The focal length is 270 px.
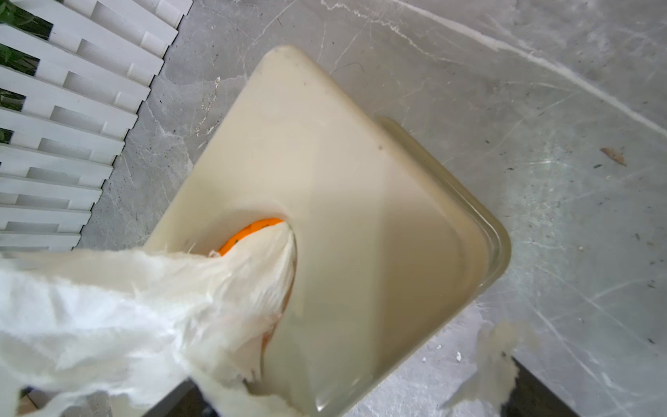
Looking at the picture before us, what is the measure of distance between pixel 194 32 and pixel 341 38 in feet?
0.66

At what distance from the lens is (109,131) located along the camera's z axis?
1.185 ft

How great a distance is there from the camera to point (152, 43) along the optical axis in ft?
1.10

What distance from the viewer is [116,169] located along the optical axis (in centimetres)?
37.4

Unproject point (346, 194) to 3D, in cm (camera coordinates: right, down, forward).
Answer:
(0.5, -0.4, 8.4)

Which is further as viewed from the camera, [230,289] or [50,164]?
[50,164]

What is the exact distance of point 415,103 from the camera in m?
0.18

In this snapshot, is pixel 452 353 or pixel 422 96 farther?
pixel 422 96

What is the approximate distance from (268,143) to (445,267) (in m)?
0.07

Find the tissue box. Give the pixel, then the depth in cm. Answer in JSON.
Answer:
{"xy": [361, 199], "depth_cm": 8.1}

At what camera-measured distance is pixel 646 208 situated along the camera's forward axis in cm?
11.3

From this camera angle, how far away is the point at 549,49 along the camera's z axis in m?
0.14

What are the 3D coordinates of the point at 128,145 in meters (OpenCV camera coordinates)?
(-0.257, -0.074, 0.365)

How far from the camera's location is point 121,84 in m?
0.34

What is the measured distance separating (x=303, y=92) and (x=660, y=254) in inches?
6.74

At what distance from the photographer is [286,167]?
0.319 feet

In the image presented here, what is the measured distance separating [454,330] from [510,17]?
17.7cm

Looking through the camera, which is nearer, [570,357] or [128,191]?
[570,357]
